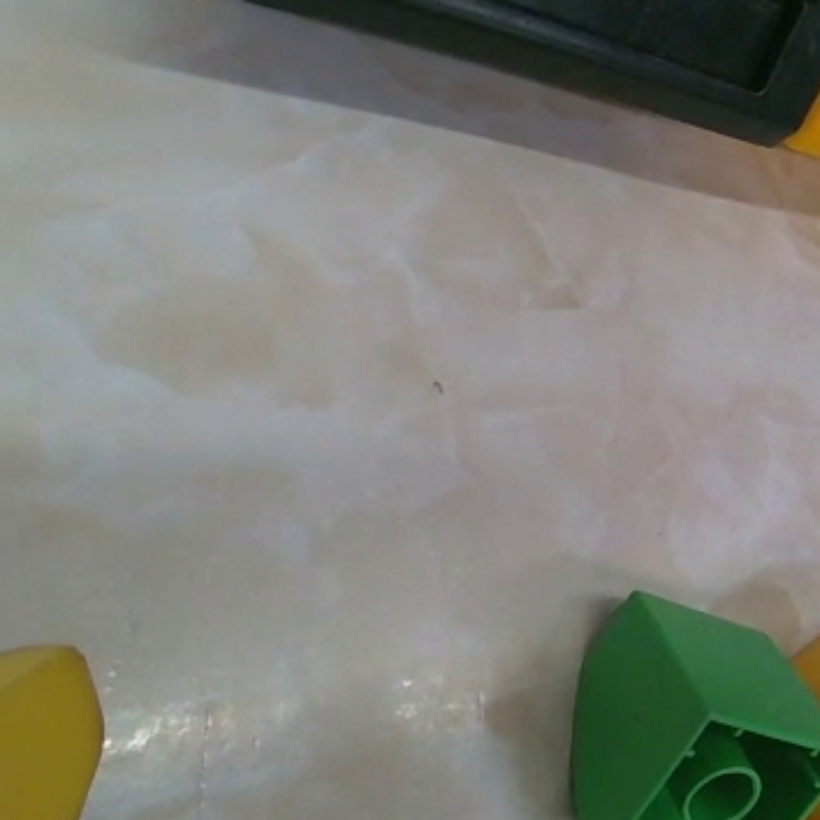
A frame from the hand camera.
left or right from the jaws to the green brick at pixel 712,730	Right
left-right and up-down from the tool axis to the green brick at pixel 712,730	0.025 metres to the right, then 0.039 metres down
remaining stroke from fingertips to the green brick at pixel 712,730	0.031 metres
